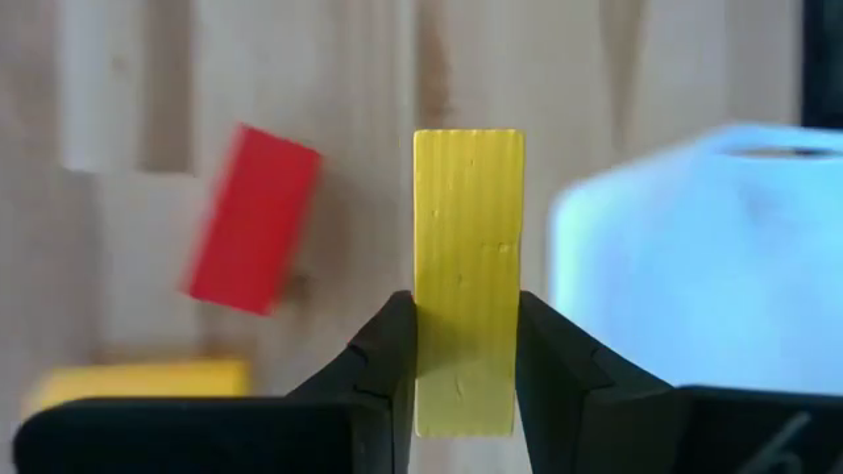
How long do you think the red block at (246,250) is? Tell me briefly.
around 60 millimeters
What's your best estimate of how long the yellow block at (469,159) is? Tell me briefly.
67 millimeters end to end.
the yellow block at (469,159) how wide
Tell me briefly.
22 millimeters, roughly.
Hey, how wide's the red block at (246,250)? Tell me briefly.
The red block at (246,250): about 29 millimeters.
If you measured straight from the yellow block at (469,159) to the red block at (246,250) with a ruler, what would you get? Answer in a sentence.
I'd say 92 millimeters.
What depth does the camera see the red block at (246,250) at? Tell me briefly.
Maybe 146 millimeters.
